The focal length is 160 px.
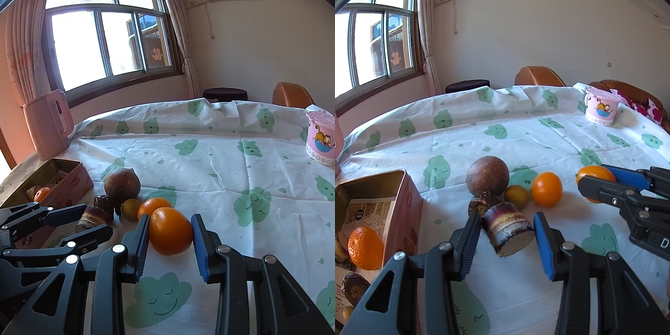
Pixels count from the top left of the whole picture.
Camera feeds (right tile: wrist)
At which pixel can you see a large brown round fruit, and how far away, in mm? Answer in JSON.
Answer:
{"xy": [487, 175], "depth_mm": 149}

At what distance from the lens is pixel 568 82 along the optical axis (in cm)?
212.0

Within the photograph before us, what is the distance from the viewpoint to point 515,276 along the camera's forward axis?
109 millimetres

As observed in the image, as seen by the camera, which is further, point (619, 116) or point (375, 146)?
point (619, 116)

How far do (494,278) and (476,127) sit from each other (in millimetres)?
283

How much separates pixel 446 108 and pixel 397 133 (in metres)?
0.133

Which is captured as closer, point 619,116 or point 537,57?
point 619,116

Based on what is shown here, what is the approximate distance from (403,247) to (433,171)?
12.9 centimetres

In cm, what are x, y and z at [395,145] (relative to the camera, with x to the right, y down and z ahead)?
(-22.9, -4.9, 27.9)

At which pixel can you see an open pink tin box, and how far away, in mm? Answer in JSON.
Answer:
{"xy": [406, 196], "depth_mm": 135}

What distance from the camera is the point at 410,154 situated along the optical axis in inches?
9.90

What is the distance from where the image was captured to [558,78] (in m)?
1.173

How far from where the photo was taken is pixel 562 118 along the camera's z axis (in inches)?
14.36

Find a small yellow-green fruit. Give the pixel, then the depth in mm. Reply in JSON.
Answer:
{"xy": [517, 197], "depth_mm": 155}

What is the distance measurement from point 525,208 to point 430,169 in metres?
0.152

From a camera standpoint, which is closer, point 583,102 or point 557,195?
point 557,195

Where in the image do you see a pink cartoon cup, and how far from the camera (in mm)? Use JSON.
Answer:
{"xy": [601, 110], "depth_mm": 327}

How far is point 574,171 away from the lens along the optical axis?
8.19 inches

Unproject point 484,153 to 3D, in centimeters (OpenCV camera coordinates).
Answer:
(-2.8, -2.2, 24.9)

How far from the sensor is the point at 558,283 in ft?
0.326

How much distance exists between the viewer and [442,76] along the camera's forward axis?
6.688 ft
